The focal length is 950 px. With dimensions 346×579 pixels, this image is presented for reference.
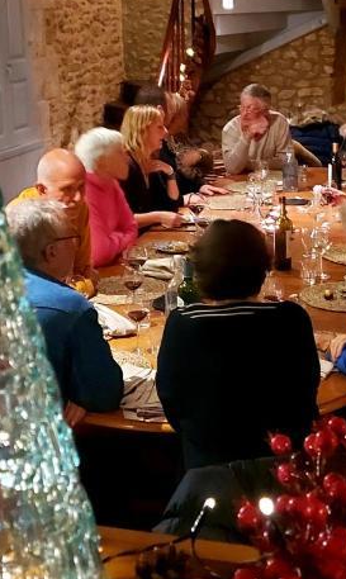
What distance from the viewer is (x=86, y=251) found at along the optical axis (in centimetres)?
381

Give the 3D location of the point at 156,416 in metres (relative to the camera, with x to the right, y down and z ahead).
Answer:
(-0.04, 0.34, 2.53)

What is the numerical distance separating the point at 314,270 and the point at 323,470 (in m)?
2.83

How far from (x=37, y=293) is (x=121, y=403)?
383 millimetres

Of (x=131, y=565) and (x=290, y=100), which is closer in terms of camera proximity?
(x=131, y=565)

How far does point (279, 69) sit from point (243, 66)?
40 cm

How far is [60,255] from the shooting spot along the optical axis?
2611 millimetres

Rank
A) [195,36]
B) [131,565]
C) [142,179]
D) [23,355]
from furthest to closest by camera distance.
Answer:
[195,36] > [142,179] > [131,565] > [23,355]

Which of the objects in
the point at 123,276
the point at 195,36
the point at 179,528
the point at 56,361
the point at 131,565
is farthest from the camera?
the point at 195,36

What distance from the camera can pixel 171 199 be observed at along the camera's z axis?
16.7 feet

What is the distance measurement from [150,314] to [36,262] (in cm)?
79

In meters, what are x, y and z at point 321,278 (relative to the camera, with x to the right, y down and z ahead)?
(0.59, -0.05, 3.74)

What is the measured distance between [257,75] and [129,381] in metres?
8.56

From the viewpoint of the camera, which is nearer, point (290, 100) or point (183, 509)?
point (183, 509)

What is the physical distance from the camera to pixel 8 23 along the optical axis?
274 inches

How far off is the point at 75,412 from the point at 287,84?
868cm

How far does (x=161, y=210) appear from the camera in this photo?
5.04 metres

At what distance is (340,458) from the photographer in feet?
3.31

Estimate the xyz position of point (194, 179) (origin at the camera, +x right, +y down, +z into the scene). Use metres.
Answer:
(0.13, -0.66, 5.74)

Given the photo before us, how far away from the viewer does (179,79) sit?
8.92 metres

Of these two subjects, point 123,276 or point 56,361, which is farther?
point 123,276

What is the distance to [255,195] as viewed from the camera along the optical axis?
4.94 m

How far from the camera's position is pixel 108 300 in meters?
3.45
